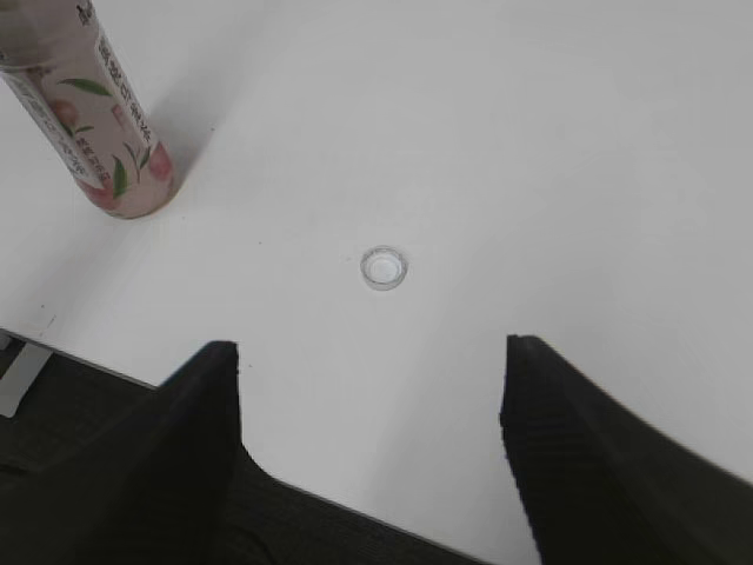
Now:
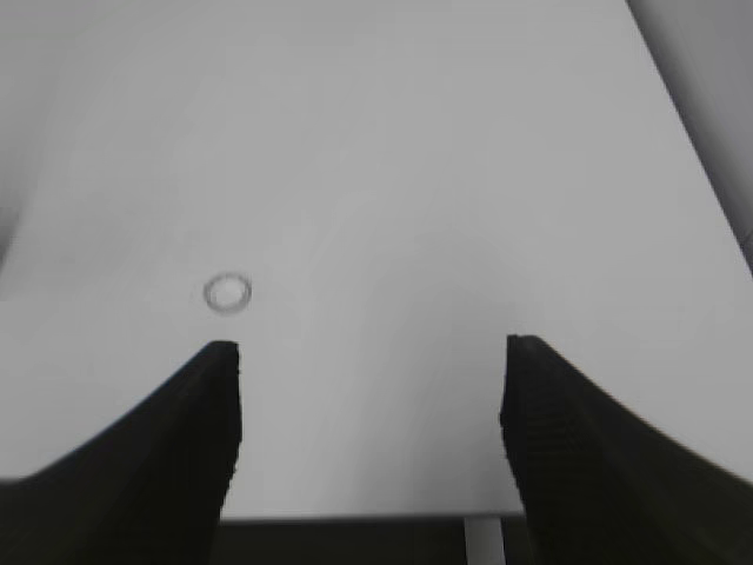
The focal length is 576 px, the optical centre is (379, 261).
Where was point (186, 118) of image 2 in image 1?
[388, 75]
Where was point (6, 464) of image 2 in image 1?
[149, 362]
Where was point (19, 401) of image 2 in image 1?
[174, 308]
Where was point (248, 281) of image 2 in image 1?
[406, 261]
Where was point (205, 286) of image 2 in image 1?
[364, 255]
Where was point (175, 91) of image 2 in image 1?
[385, 45]
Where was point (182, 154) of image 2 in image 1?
[375, 112]
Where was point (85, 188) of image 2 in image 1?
[278, 121]
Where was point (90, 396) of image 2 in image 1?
[235, 324]
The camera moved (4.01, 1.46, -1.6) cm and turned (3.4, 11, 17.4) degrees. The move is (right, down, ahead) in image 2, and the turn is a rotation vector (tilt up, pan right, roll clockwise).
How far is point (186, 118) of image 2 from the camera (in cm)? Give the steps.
Match in image 1: (388, 75)
Lens distortion: small
Corrected for the turn = (388, 75) rotated by (-3.4, -11, -17.4) degrees = (227, 130)
Parallax in x = 227 - 186 = 41 px
Pixels from centre = 227 - 379 = -152 px
Depth = (focal length * move right - pixels from centre * move ahead) / parallax = (576 * 4.01 - (-152) * (-1.6)) / 41 = (2309.76 - 243.2) / 41 = 2066.56 / 41 = 50.4 cm
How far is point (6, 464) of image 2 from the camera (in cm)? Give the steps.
Match in image 1: (149, 362)
Lens distortion: small
Corrected for the turn = (149, 362) rotated by (-3.4, -11, -17.4) degrees = (58, 499)
Parallax in x = 58 - 6 = 52 px
Pixels from centre = 58 - 379 = -321 px
Depth = (focal length * move right - pixels from centre * move ahead) / parallax = (576 * 4.01 - (-321) * (-1.6)) / 52 = (2309.76 - 513.6) / 52 = 1796.16 / 52 = 34.5 cm
